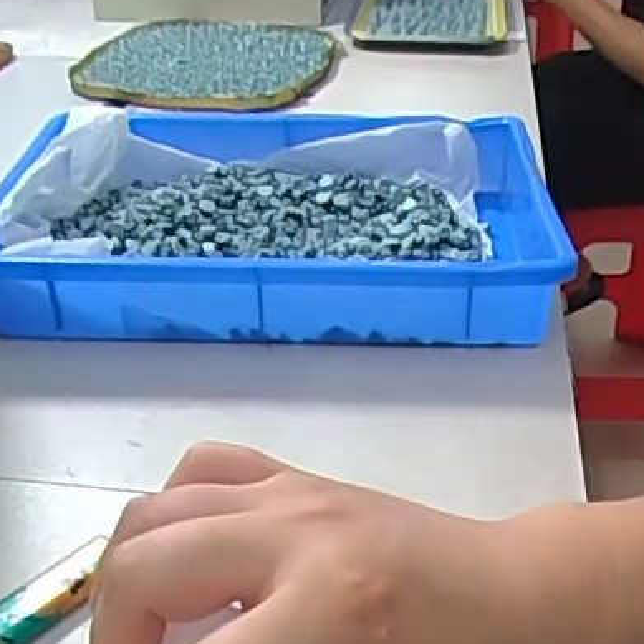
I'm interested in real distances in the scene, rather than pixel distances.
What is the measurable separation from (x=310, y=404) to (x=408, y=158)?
27.5 cm

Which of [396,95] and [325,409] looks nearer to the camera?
[325,409]

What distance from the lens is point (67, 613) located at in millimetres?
385

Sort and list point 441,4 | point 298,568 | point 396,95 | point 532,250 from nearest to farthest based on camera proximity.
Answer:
1. point 298,568
2. point 532,250
3. point 396,95
4. point 441,4

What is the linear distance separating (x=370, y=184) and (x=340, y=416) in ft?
0.826

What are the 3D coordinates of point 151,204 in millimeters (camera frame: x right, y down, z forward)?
(-121, -83, 660)

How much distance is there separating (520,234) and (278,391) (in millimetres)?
260

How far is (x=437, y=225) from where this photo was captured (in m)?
0.634

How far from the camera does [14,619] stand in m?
0.380

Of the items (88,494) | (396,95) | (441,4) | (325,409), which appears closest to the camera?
(88,494)

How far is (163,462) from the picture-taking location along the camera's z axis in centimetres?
47.7

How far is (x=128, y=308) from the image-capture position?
0.554m

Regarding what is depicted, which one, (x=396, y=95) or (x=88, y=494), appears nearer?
(x=88, y=494)

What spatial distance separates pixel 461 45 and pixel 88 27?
0.611m

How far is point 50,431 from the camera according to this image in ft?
1.645

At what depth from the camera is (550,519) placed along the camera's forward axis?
265 millimetres

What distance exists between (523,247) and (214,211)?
0.224m

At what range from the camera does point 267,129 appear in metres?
0.724

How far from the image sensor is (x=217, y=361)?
21.80 inches

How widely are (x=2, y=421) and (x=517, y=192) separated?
1.423ft

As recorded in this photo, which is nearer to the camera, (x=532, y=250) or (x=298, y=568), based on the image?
(x=298, y=568)

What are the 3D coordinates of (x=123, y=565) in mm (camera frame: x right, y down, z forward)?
(-44, 54, 206)

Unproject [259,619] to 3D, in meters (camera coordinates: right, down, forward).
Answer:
(-0.013, 0.063, 0.194)
